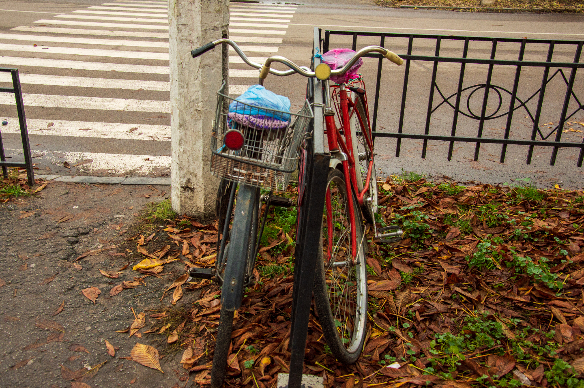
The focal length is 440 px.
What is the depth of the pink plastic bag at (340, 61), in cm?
293.6
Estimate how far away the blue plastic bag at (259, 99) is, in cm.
214.6
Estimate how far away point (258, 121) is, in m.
2.135
